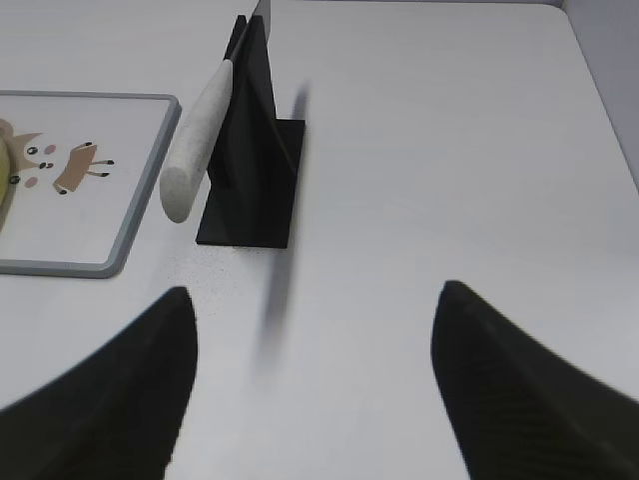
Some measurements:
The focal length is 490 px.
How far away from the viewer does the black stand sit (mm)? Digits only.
391
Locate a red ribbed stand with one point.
Not in frame.
